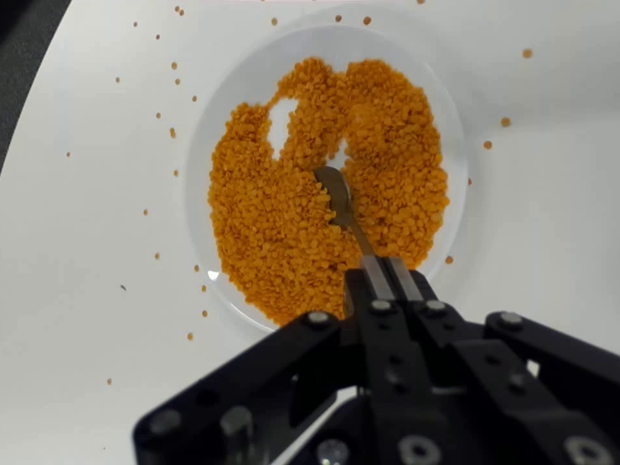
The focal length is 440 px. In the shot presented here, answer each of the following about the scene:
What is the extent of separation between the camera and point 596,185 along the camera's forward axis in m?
0.214

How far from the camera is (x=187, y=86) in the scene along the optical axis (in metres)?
0.333

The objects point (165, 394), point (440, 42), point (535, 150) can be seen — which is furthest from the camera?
point (165, 394)

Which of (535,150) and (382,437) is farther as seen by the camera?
(535,150)

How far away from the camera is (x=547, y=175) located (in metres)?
0.223

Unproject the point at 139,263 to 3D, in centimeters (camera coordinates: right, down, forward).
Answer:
(-13.7, 2.5, 35.2)

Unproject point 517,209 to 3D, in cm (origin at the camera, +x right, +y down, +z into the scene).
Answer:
(10.5, -1.2, 22.9)

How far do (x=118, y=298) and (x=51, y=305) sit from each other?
0.093 meters

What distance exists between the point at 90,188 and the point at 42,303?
0.411ft

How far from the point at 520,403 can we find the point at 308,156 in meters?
0.210

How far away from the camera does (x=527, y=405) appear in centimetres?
8.4

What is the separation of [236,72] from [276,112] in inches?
1.54

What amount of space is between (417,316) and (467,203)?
0.132 m

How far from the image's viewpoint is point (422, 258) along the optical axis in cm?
23.7

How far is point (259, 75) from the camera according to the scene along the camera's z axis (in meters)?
0.291

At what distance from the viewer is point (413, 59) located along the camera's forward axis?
0.787 ft

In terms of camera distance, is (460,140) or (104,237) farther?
(104,237)

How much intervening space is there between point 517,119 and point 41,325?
0.429 metres

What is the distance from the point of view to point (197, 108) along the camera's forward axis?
0.329 m

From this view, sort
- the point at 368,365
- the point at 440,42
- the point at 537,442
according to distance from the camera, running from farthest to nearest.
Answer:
the point at 440,42 > the point at 368,365 > the point at 537,442

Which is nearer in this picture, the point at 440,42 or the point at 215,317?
the point at 440,42

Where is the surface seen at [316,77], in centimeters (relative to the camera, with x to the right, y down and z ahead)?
(0.4, -9.6, 27.3)

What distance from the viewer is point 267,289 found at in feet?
0.909
